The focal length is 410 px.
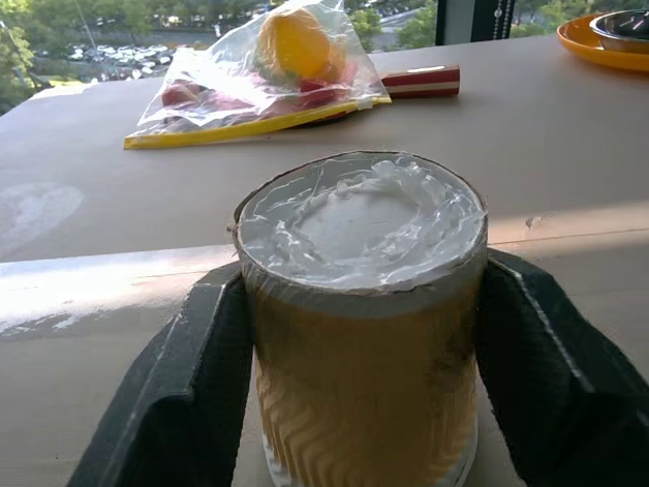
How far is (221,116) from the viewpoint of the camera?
388mm

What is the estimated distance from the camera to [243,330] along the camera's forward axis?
85 millimetres

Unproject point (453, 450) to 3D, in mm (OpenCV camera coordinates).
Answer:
(30, 49, 95)

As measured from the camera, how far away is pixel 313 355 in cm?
7.7

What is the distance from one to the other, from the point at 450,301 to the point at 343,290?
2.0 cm

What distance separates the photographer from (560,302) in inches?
2.69

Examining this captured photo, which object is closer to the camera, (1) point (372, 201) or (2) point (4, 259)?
(1) point (372, 201)

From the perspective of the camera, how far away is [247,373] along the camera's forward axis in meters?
0.087

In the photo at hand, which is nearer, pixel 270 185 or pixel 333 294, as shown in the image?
pixel 333 294

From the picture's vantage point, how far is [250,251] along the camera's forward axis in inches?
3.25

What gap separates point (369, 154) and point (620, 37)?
42.7 cm

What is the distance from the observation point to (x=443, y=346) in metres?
0.078

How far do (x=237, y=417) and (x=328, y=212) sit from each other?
0.049 meters

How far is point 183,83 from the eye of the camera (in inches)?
16.54

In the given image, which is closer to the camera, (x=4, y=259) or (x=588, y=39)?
(x=4, y=259)

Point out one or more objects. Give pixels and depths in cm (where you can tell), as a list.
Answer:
- table (569, 151)
- upturned paper cup (361, 338): 7.2 cm

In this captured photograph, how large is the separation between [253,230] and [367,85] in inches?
12.35

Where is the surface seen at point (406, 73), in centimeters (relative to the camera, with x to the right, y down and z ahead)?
(8.2, -16.8, 40.4)
